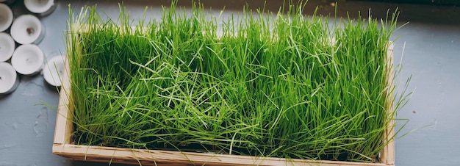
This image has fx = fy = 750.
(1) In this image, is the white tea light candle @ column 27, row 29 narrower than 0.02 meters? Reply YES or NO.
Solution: NO
